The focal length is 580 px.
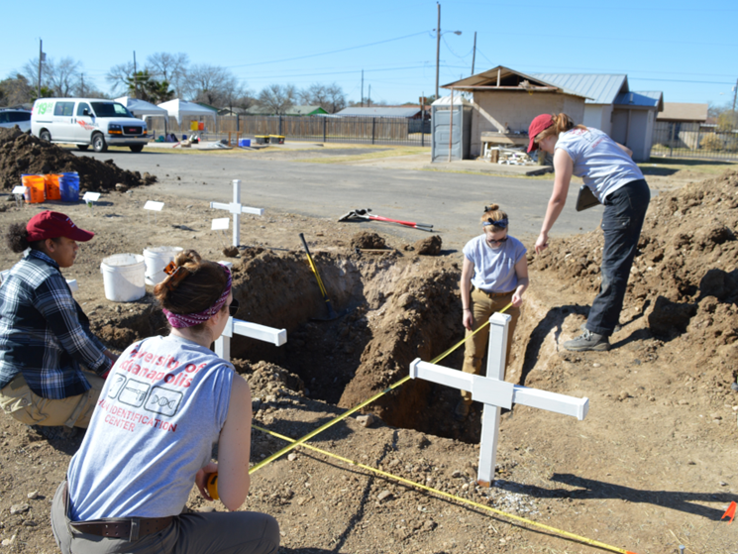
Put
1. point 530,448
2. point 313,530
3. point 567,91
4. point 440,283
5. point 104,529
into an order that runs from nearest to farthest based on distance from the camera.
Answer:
point 104,529 → point 313,530 → point 530,448 → point 440,283 → point 567,91

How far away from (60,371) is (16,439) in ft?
2.10

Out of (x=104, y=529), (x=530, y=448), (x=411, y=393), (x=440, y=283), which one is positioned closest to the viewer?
(x=104, y=529)

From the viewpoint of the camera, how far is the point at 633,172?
4.77 meters

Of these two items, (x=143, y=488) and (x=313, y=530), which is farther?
(x=313, y=530)

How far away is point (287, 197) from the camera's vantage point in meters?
12.9

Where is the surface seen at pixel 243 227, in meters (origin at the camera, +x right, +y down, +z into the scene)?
(-2.08, -0.82, 9.53)

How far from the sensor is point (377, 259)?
7633 millimetres

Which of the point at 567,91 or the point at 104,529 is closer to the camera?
the point at 104,529

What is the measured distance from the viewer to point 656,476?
3431mm

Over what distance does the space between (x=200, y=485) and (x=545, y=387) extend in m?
3.31

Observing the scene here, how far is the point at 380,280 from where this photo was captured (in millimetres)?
7539

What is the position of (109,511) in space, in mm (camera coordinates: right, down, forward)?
(-820, 742, 1821)

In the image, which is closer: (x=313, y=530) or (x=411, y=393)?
(x=313, y=530)

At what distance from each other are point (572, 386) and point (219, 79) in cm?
7707

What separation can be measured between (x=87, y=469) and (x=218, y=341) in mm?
1966

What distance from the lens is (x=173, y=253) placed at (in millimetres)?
6375

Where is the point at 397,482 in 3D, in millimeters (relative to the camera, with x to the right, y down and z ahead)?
(165, 1179, 3310)

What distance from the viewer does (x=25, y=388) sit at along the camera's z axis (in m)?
3.42

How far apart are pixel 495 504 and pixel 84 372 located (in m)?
2.82

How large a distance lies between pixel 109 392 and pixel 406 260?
19.4 feet

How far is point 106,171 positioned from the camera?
1343 centimetres

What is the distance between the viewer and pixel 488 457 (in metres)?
3.22
